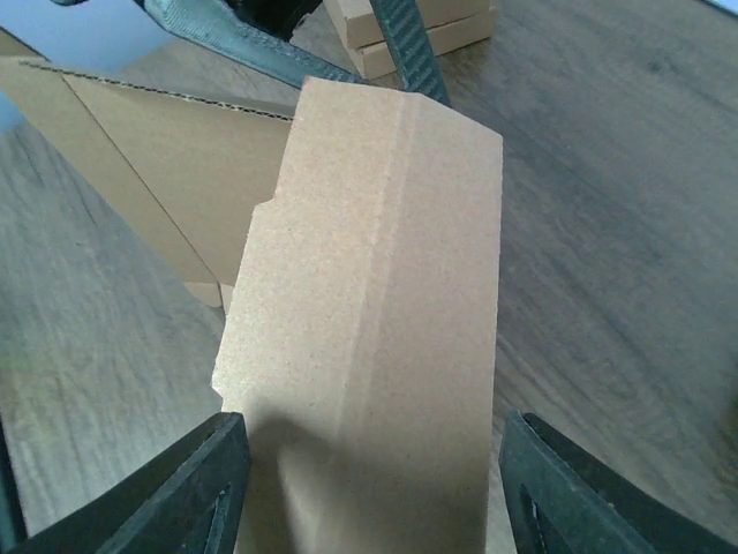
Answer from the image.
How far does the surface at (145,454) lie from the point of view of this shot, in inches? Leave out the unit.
12.2
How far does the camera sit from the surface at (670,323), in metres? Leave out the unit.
0.298
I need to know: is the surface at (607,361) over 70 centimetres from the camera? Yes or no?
No
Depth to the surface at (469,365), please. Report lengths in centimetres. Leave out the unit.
10.2
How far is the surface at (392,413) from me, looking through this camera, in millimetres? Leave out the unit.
92
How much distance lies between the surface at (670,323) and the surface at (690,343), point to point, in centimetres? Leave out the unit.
1.6
